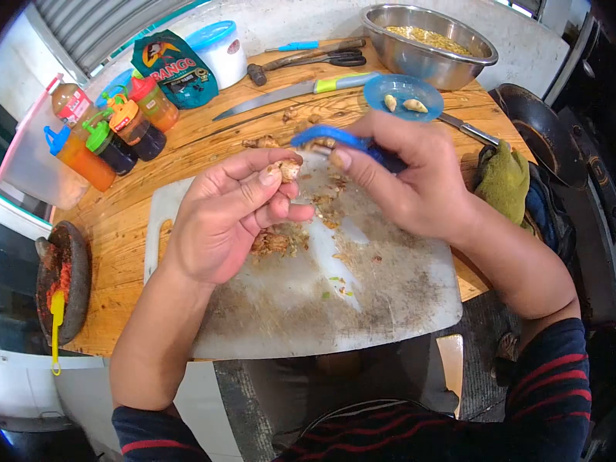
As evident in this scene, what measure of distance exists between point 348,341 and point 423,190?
6.43 inches

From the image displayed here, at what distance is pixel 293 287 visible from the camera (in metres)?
0.24

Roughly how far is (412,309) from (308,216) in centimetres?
14.9

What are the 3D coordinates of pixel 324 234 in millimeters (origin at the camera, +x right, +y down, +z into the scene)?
(18, 4, 261)

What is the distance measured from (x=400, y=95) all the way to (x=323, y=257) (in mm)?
302

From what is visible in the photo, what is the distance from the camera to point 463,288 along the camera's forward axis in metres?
0.23

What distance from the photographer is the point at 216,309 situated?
246 mm

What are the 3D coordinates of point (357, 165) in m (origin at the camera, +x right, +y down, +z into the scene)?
(0.034, -0.045, 0.157)

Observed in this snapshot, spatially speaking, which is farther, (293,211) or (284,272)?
(284,272)

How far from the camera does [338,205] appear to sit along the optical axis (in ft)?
0.88

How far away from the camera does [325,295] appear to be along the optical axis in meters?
0.24

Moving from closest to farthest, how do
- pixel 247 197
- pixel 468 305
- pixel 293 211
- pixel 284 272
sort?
1. pixel 247 197
2. pixel 293 211
3. pixel 284 272
4. pixel 468 305

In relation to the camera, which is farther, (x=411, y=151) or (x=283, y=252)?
(x=283, y=252)

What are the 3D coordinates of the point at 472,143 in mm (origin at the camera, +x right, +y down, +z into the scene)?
(260, -140, 290)

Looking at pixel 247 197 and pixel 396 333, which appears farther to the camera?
pixel 396 333

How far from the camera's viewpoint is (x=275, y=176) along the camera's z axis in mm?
162

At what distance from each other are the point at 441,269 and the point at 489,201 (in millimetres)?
111

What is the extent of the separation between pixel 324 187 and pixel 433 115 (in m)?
0.21

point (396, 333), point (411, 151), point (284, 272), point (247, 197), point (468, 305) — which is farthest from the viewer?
point (468, 305)

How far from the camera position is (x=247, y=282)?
253 mm

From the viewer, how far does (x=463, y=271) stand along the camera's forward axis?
0.23m

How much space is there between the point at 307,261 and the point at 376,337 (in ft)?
0.36

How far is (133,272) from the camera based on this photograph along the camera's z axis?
28.1 centimetres
